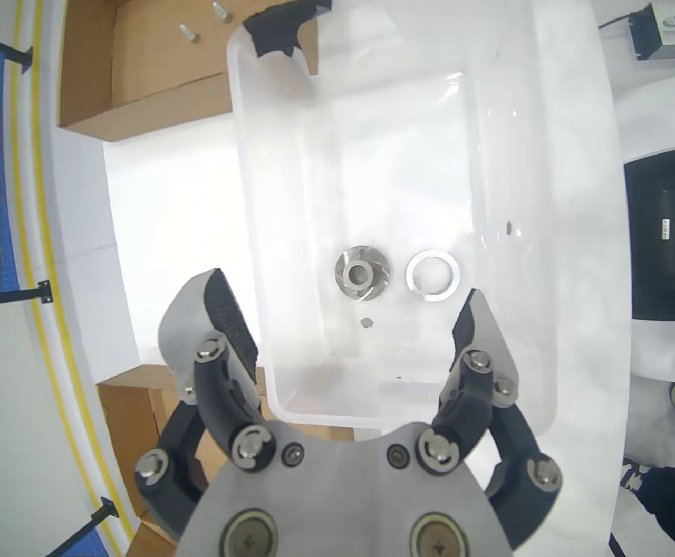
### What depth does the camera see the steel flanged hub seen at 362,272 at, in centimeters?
Approximately 26.0 cm.

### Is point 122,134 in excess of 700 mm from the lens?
No.

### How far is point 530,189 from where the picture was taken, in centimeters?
Approximately 21.8 cm.

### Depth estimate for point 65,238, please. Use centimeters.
Approximately 135.7 cm.

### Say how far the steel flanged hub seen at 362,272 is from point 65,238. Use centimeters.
Approximately 196.2 cm.

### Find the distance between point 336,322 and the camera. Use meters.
Approximately 0.282 m.

